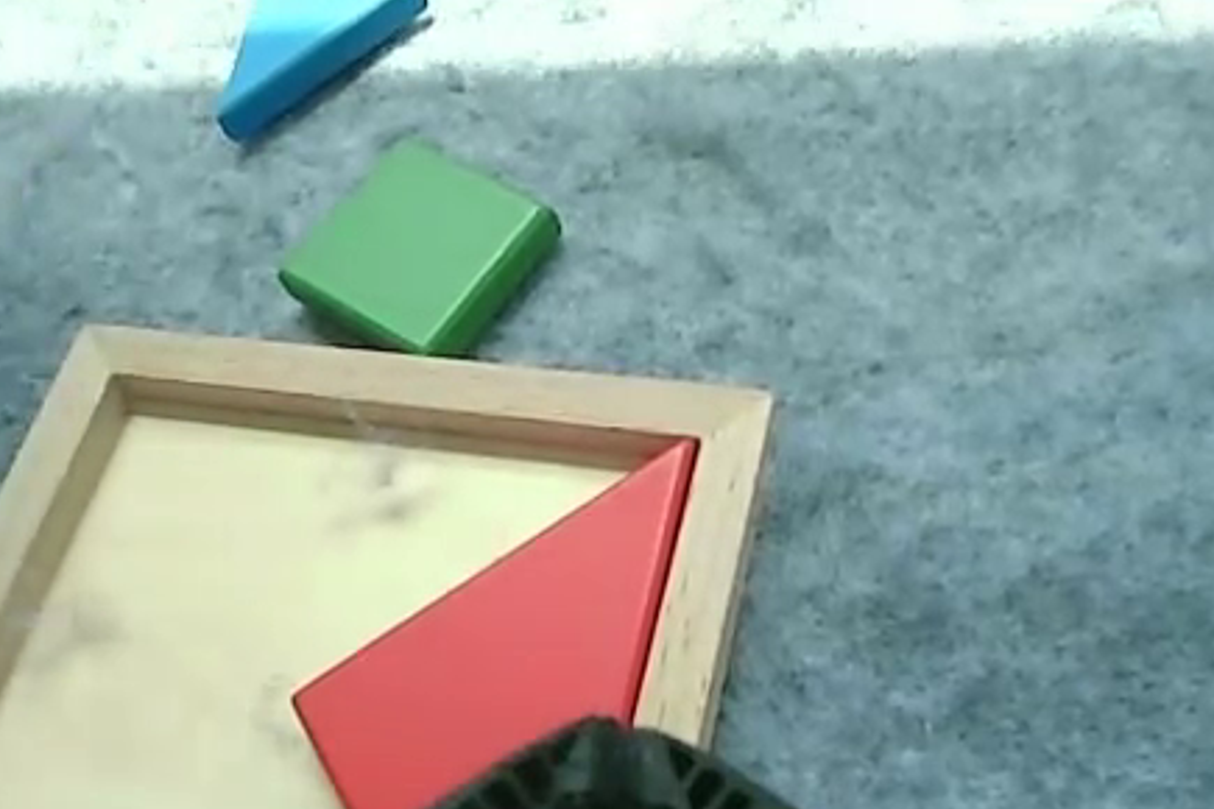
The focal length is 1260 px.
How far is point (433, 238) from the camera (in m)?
0.211
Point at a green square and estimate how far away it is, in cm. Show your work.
Position in the image: (420, 258)
Edge pixels: (353, 329), (487, 176)
Span in the image = sqrt((487 - 353)^2 + (329 - 176)^2) = 203 px
Actual span ≈ 3.5 cm
Depth = focal length * actual span / span in the image = 1260 * 3.5 / 203 = 21.7 cm
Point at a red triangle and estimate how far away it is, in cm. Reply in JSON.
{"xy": [531, 648], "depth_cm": 17.3}
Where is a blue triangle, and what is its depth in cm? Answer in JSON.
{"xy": [308, 34], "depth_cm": 23.9}
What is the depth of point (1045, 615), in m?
0.172
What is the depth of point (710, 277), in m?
0.210
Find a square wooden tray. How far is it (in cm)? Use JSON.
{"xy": [96, 796], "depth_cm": 18.1}
